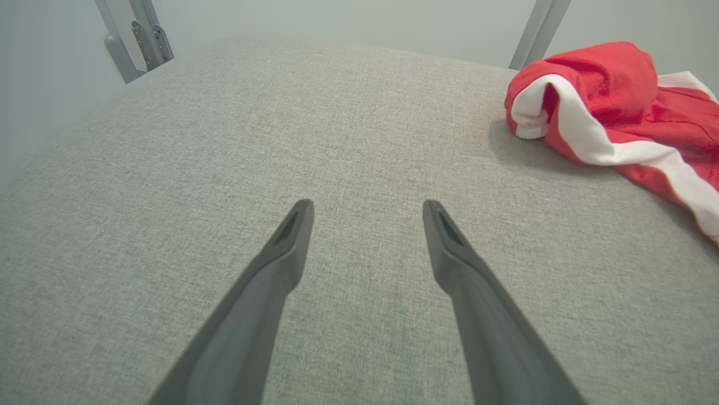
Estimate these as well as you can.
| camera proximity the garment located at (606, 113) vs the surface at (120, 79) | The garment located at (606, 113) |
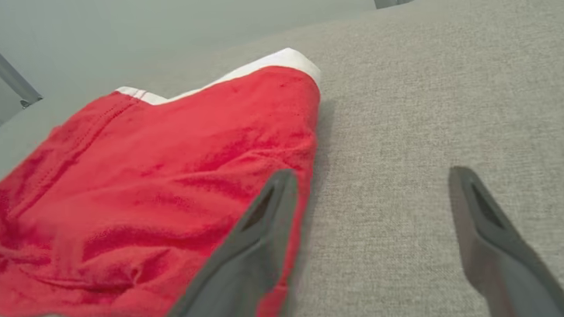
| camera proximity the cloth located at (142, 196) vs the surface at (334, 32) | The cloth located at (142, 196) |
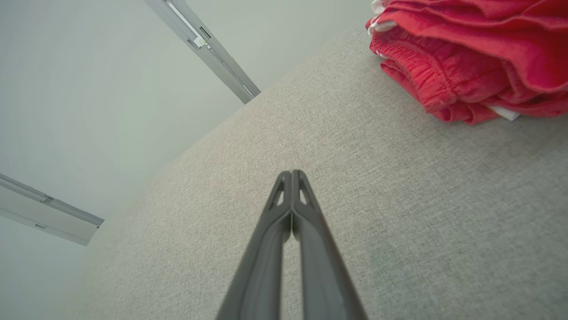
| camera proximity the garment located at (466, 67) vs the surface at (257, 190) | The garment located at (466, 67) |
